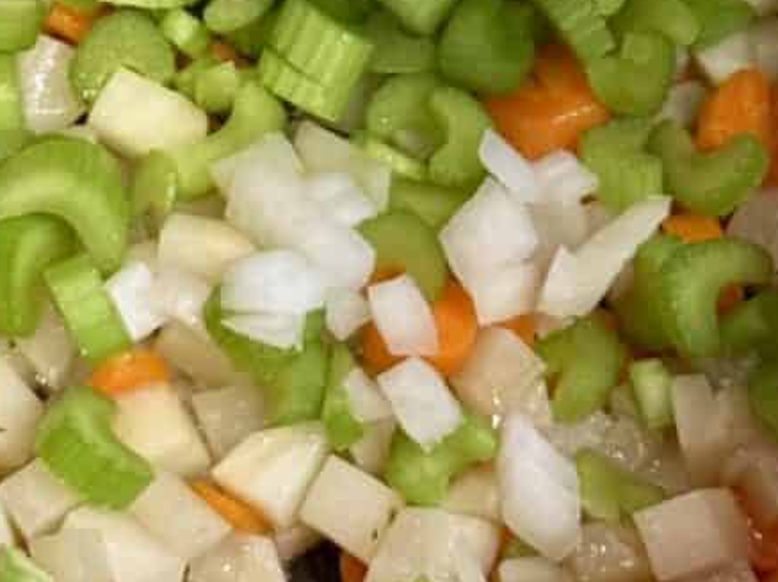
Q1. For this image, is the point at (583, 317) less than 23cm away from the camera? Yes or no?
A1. No

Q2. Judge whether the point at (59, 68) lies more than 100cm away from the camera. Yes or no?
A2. No

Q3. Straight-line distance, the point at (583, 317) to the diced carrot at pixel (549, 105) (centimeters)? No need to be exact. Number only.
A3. 3

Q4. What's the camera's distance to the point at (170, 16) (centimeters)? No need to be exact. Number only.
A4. 49

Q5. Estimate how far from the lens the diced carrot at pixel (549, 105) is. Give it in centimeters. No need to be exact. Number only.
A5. 49

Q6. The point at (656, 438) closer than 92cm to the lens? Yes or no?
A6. Yes

